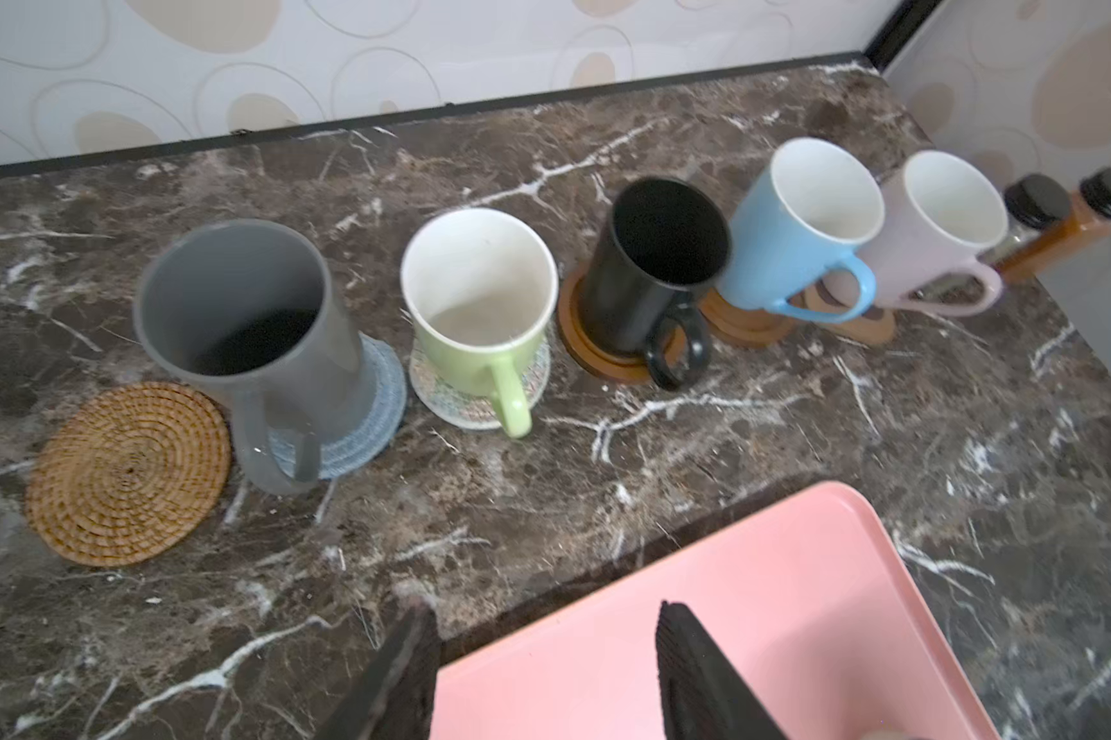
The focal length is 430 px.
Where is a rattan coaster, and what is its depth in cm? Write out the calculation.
Pixel: (128, 473)
Opposite edges: (70, 418), (192, 531)
Size in the image = sqrt((192 - 70)^2 + (531 - 418)^2) = 166 px
Real size ≈ 10.7 cm
Distance = focal length * real size / size in the image = 430 * 10.7 / 166 = 27.7 cm
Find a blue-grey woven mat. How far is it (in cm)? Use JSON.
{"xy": [377, 416], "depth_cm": 30.1}
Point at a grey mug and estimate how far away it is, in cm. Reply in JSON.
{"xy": [250, 319], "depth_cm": 24.9}
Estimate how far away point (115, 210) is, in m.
0.331
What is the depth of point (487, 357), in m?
0.226
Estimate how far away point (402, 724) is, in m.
0.072
